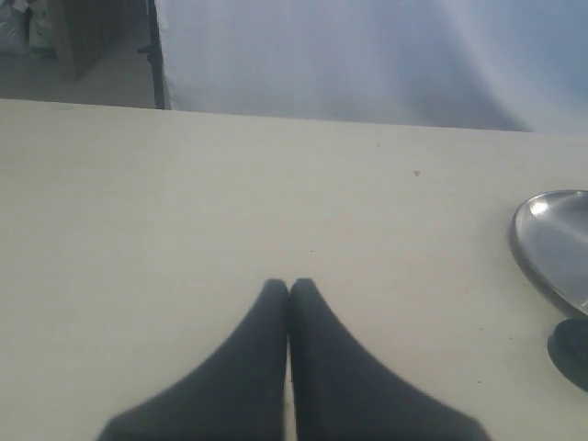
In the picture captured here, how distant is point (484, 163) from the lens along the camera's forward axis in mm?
629

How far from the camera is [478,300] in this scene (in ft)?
1.302

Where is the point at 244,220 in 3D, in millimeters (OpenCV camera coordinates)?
(-49, 20, 462)

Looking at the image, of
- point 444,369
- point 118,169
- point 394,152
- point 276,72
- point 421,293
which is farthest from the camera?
point 276,72

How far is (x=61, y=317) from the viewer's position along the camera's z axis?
339mm

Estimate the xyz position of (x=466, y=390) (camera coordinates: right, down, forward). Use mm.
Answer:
(122, 133, 319)

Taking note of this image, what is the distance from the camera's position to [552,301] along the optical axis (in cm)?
40.5

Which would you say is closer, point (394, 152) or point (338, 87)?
point (394, 152)

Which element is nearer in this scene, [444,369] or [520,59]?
[444,369]

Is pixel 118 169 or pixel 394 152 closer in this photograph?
pixel 118 169

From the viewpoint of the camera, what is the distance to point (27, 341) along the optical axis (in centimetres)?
31.9

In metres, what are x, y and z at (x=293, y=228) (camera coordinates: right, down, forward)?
(0.001, 0.029, 0.458)

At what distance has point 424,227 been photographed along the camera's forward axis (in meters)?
0.482

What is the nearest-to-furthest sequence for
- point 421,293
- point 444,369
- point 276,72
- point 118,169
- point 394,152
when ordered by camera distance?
point 444,369 → point 421,293 → point 118,169 → point 394,152 → point 276,72

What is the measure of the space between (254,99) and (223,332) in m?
0.543

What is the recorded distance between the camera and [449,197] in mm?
541

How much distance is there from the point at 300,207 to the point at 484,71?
529 millimetres

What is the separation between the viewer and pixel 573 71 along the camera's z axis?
83.9 centimetres

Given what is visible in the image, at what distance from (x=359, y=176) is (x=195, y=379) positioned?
1.660 feet

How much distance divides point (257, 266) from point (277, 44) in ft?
1.561

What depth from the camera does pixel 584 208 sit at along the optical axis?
1.748ft

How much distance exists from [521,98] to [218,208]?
66.6 cm

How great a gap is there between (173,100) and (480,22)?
21.85 inches
